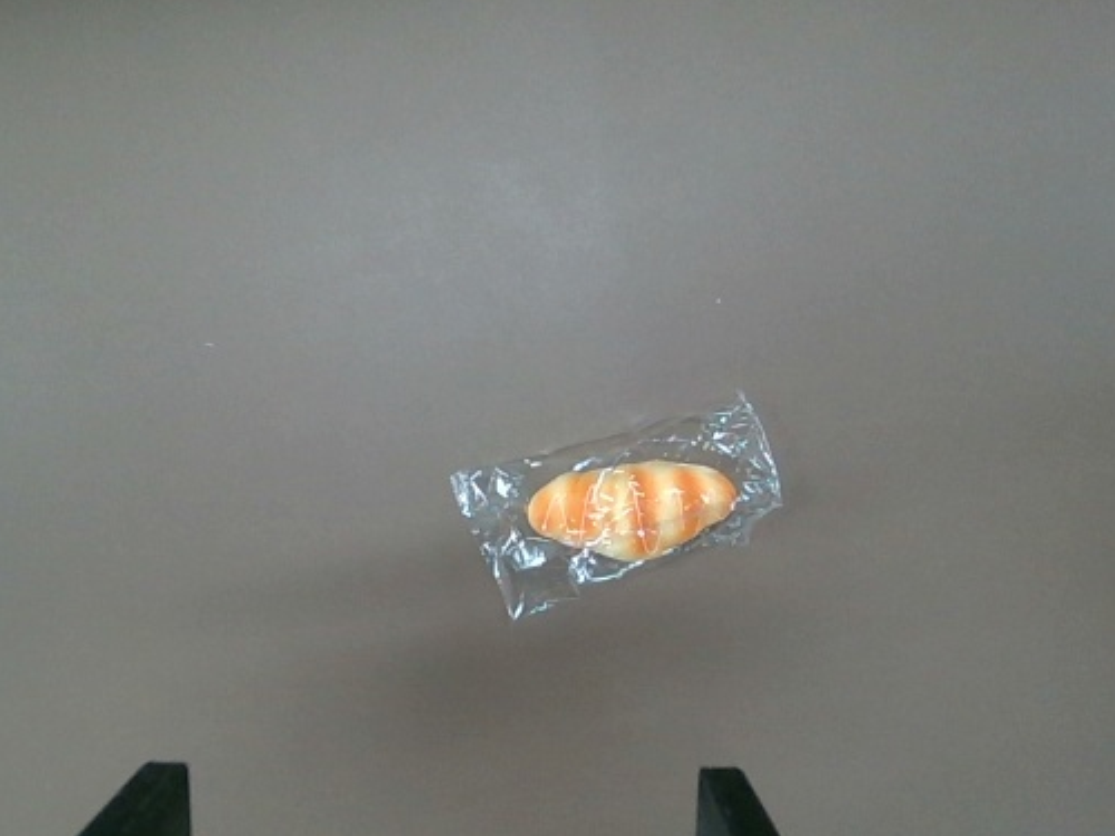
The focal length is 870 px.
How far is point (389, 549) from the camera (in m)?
0.58
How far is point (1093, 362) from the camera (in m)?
0.56
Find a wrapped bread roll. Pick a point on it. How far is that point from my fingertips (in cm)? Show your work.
Where the fingertips would meet: at (437, 736), depth ~ 16.3 cm
Wrapped bread roll: at (627, 507), depth ~ 55.7 cm
Forward = object depth - fingertip depth = 55.7 - 16.3 = 39.4 cm
Right of the fingertips ~ 9.3 cm
Down from the fingertips ~ -2.2 cm
Straight-line distance = sqrt(forward**2 + right**2 + down**2) = sqrt(39.4**2 + 9.3**2 + (-2.2)**2) = 40.5 cm
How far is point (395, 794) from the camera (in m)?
0.60
